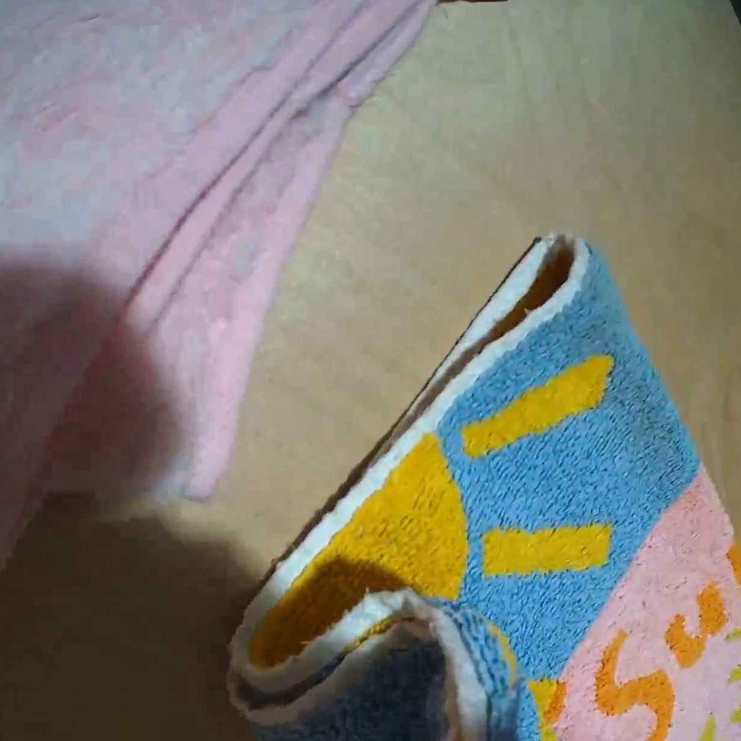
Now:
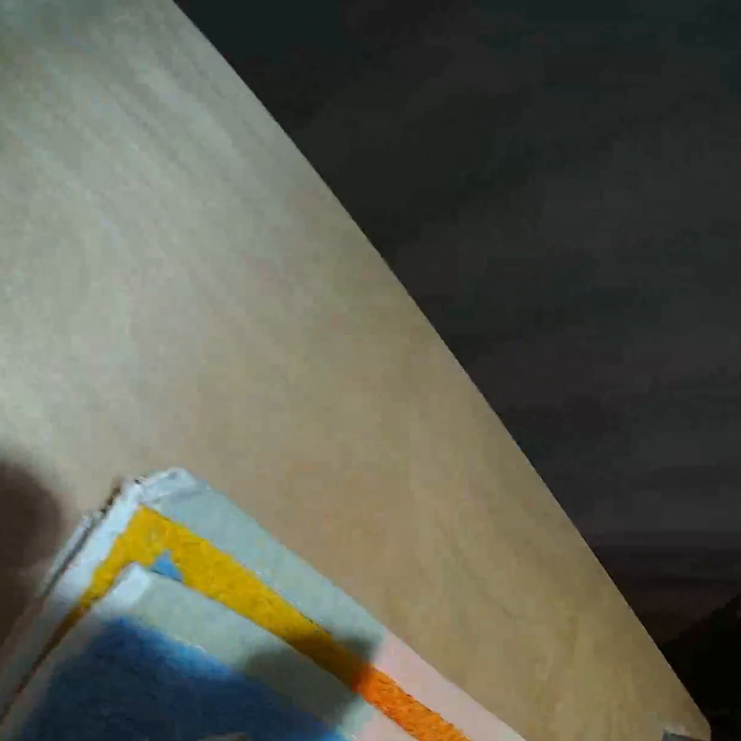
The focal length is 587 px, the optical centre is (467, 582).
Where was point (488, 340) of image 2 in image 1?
hidden
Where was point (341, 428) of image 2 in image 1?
[724, 204]
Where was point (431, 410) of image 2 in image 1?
out of view
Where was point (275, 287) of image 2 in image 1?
[698, 63]
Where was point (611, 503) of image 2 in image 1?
out of view
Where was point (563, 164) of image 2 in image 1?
out of view
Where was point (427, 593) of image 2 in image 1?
out of view
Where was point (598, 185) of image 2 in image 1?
out of view
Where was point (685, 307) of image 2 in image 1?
out of view
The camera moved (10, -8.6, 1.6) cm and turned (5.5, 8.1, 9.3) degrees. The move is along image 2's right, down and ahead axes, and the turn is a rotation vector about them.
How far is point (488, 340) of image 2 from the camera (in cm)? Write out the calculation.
Match in image 1: hidden, so can't triangulate
Depth by eye ≈ 98.0 cm
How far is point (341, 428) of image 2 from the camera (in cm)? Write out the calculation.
Match in image 1: (724, 204)
Lens distortion: too large to triangulate
Depth by eye ≈ 23.7 cm
